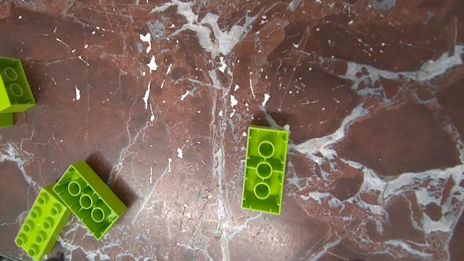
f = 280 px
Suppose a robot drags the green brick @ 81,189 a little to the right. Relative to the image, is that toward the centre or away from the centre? Toward the centre.
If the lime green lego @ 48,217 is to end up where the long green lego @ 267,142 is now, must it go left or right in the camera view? Right.
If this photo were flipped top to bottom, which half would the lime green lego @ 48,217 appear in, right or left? Left.
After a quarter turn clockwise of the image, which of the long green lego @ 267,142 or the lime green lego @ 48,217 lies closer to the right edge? The long green lego.
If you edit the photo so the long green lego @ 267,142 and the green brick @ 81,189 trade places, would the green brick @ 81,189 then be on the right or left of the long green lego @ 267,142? Right.
